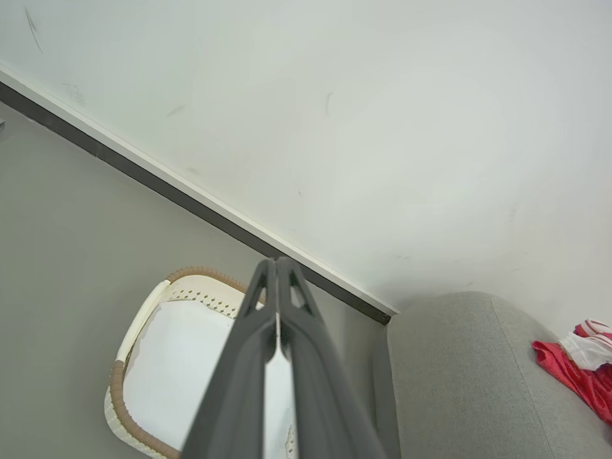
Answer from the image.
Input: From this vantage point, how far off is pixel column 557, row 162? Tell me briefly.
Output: I'd estimate 0.597 m.
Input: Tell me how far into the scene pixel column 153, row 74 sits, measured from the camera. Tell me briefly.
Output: It's about 0.520 m away.
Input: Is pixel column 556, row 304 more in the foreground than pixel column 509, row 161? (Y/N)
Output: N.
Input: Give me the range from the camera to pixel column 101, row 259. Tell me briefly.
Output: Looks like 0.501 m.
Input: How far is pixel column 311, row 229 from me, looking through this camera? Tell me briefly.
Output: It's 0.727 m away.
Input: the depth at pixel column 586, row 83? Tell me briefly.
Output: About 0.510 m from the camera.
